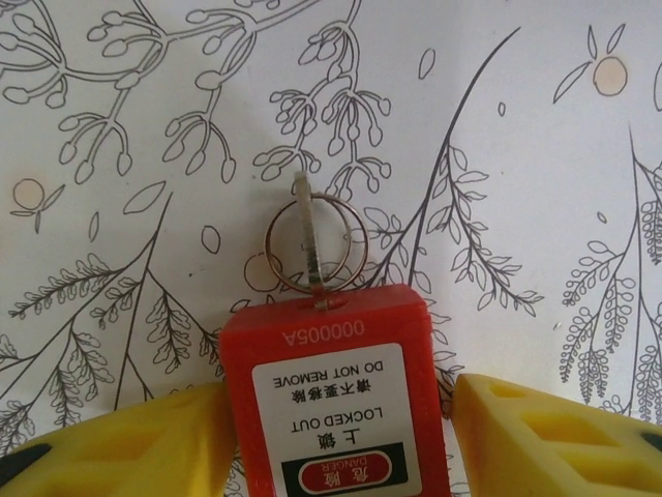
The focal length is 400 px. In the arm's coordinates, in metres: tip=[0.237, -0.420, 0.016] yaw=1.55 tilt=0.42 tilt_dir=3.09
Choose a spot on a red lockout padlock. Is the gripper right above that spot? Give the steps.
Red lockout padlock: at (329, 370)
Spot straight below the gripper: (342, 396)
Gap right in the image ≈ -0.002 m
Gap up in the image ≈ 0.013 m
Image right, in the arm's axes = (cos(yaw), sin(yaw)) = (cos(1.55), sin(1.55)) = (0.021, 1.000)
Image up, in the arm's axes = (-sin(yaw), cos(yaw)) = (-1.000, 0.021)
Move = gap right × image right + gap up × image up = -0.002 × (0.021, 1.000) + 0.013 × (-1.000, 0.021) = (-0.013, -0.002) m
Goal = tip + move = (0.237, -0.420) + (-0.013, -0.002) = (0.224, -0.422) m
Distance to move = √((-0.013)² + (-0.002)²) = 0.013 m
Lined up (within 0.02 m)? 0.013 < 0.02, so yes
